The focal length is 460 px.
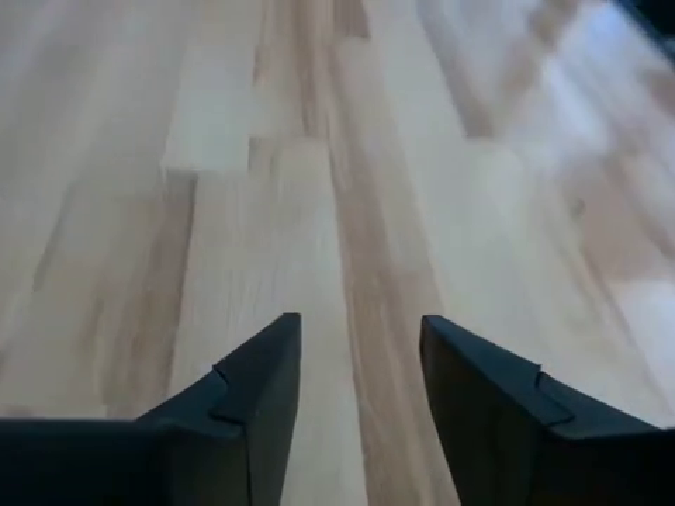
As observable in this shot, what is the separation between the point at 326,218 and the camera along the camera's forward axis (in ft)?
0.738

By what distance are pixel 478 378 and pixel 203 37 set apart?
308 millimetres

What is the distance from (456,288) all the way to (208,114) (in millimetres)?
166

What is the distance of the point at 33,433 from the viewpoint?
0.113 ft

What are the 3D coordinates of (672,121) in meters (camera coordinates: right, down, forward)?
(0.251, -0.098, 0.349)

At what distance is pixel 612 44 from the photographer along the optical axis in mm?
419

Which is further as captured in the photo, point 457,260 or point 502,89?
point 502,89

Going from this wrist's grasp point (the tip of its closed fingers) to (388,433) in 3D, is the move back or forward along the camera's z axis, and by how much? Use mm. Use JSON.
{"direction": "forward", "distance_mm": 56}

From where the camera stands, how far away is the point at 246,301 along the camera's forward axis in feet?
0.619

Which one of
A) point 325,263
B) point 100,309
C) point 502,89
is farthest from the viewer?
point 502,89

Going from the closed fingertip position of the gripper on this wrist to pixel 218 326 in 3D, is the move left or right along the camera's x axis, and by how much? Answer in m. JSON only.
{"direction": "left", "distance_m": 0.053}

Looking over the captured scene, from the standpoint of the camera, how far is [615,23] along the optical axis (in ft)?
1.481

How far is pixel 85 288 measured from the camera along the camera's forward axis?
17.8cm

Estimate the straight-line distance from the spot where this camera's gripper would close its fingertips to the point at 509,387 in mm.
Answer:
45

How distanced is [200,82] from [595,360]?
259 mm

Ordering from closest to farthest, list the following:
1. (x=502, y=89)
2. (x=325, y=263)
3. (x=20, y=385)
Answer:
1. (x=20, y=385)
2. (x=325, y=263)
3. (x=502, y=89)

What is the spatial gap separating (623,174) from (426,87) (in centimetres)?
13.8

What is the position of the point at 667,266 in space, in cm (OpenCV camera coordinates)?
(17.6, 0.7, 24.9)

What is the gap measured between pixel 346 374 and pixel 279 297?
43mm

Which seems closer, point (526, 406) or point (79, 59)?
point (526, 406)

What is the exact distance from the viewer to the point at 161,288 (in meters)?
0.184

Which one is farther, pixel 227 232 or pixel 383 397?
pixel 227 232

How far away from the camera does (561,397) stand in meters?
0.066

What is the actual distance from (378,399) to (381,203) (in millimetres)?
105

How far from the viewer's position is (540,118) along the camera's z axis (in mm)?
318

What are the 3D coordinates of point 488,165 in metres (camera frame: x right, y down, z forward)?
(0.090, -0.052, 0.275)

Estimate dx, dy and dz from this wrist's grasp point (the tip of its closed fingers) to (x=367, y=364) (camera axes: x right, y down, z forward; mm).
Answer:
(6, 24, 72)
